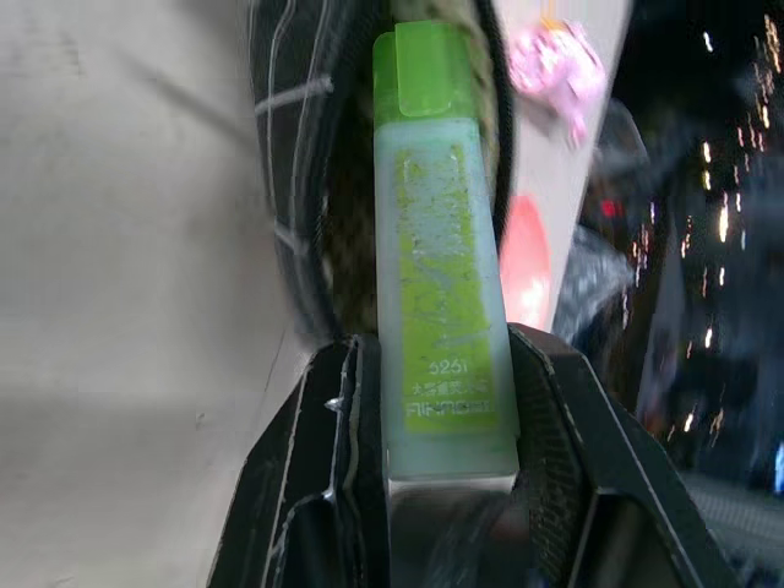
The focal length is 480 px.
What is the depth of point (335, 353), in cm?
8.4
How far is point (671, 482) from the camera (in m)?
0.058
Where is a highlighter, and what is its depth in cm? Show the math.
Pixel: (439, 257)
Edges: (376, 256), (496, 251)
Size in the image = sqrt((496 - 376)**2 + (256 - 251)**2) = 120 px
Real size ~ 2.5 cm
Distance = focal length * real size / size in the image = 480 * 2.5 / 120 = 10.0 cm
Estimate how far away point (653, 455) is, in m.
0.060
